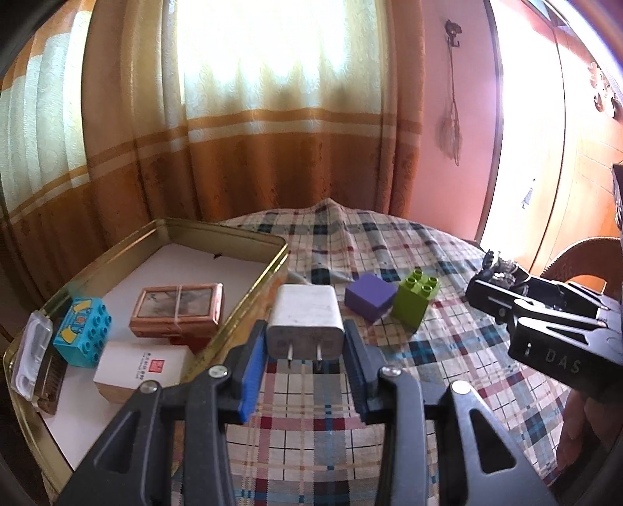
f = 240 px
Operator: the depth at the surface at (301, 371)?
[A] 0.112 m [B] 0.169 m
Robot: [B]
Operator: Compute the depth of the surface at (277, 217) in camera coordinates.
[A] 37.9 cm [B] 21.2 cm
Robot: [A]
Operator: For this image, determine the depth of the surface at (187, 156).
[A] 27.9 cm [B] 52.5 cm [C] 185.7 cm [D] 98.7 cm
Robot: [B]
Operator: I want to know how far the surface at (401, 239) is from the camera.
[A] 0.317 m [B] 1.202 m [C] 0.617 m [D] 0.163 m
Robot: [A]
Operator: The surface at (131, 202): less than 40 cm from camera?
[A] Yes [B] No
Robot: [B]
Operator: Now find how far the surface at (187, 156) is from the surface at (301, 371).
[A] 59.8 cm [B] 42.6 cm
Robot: [A]
